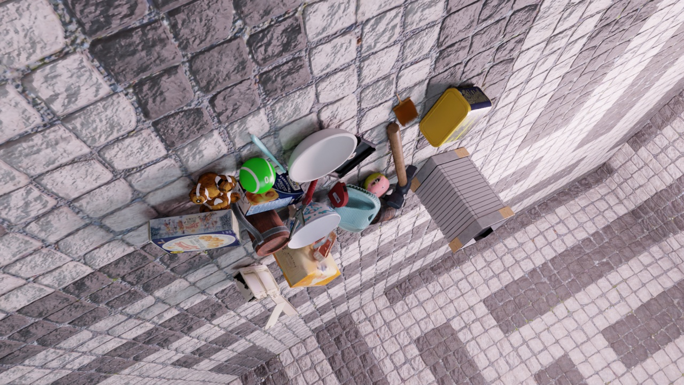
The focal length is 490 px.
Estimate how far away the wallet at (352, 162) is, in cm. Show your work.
Edge pixels: (366, 139), (340, 178)
Real size across the view ≈ 10.2 cm
Size in the image = √((366 - 340)² + (178 - 139)²) = 47 px
Depth = focal length · real size / size in the image = 490 · 10.2 / 47 = 106.3 cm
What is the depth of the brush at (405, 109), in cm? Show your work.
Edge pixels: (396, 93), (410, 121)
Real size across the view ≈ 6.7 cm
Size in the image = √((410 - 396)² + (121 - 93)²) = 31 px
Depth = focal length · real size / size in the image = 490 · 6.7 / 31 = 105.9 cm
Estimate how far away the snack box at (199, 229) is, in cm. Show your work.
Edge pixels: (149, 238), (238, 226)
Real size across the view ≈ 16.8 cm
Size in the image = √((238 - 149)² + (238 - 226)²) = 90 px
Depth = focal length · real size / size in the image = 490 · 16.8 / 90 = 91.5 cm
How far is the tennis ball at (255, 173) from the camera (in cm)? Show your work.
Edge pixels: (239, 175), (275, 175)
Real size across the view ≈ 6.6 cm
Size in the image = 275 - 239 = 36 px
Depth = focal length · real size / size in the image = 490 · 6.6 / 36 = 89.8 cm
